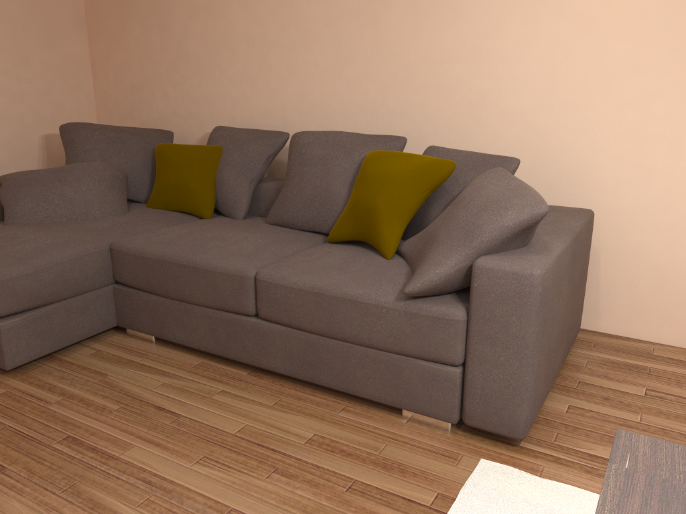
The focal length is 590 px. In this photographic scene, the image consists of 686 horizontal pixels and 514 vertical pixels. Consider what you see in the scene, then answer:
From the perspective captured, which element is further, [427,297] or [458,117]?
[458,117]

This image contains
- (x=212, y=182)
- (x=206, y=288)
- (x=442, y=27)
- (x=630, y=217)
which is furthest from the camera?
(x=212, y=182)

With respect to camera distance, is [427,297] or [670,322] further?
[670,322]

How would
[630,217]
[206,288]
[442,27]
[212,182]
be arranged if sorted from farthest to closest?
[212,182], [442,27], [630,217], [206,288]

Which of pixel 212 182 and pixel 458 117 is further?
pixel 212 182

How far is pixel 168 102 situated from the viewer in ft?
15.5

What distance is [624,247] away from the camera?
3280mm

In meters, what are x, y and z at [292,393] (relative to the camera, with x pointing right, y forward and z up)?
(-0.24, 2.76, -0.63)

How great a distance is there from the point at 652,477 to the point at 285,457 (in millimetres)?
1367

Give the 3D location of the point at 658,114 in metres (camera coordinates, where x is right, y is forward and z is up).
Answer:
(1.61, 3.04, 0.73)

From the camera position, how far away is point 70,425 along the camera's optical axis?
249cm

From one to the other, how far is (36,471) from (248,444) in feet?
2.56

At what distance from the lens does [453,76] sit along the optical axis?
11.6ft

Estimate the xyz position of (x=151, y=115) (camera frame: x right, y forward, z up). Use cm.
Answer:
(-157, 485, 116)

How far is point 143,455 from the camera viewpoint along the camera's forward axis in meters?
2.29

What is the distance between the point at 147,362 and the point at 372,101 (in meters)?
2.10

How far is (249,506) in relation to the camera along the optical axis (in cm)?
202

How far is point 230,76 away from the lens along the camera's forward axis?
4.35 m

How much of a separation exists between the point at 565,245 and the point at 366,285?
839 millimetres

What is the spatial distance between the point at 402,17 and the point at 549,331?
2183mm

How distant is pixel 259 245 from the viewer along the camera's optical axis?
310 centimetres

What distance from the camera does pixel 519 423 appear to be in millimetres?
2268

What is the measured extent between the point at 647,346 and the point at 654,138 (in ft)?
3.69
